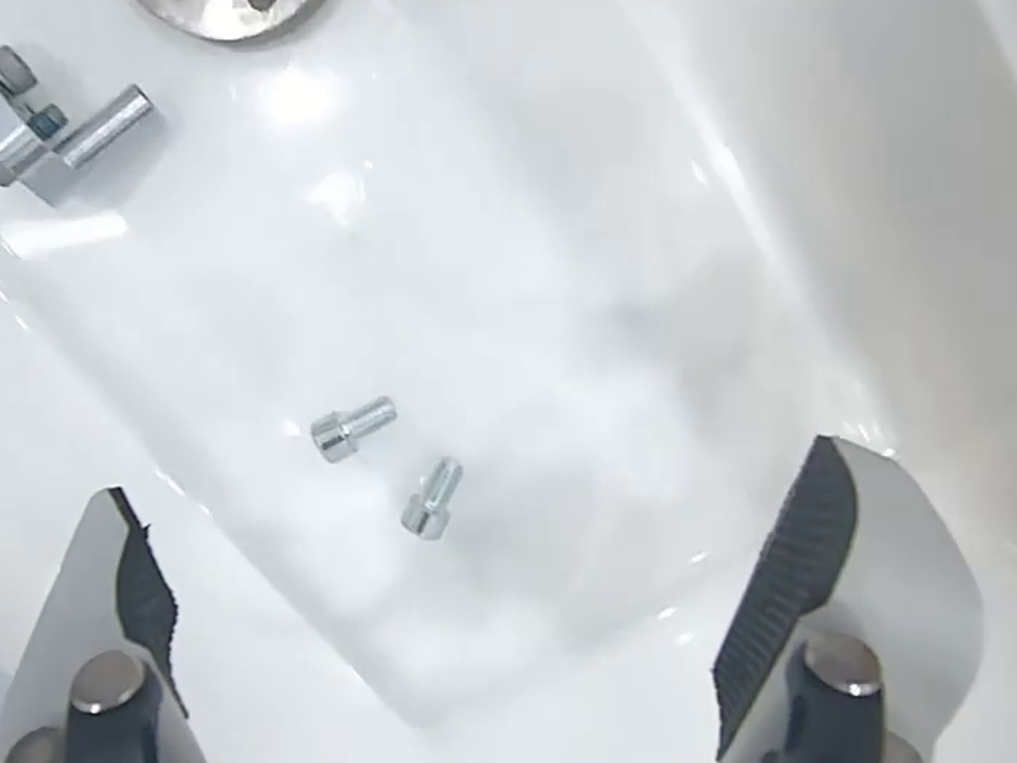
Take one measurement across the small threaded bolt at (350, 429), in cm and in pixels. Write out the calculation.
Real size ≈ 2.5 cm
Endpoints: (317, 446), (394, 407)
Apparent size = √((394 − 317)² + (446 − 407)²) = 86 px
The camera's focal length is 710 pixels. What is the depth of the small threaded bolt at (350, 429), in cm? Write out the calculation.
Depth = focal length × real size / apparent size = 710 × 2.5 / 86 = 20.6 cm
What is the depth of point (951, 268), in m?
0.173
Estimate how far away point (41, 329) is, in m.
0.193
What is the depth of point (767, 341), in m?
0.184
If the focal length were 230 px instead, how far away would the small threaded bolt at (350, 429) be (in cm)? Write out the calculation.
Depth = focal length × real size / apparent size = 230 × 2.5 / 86 = 6.7 cm
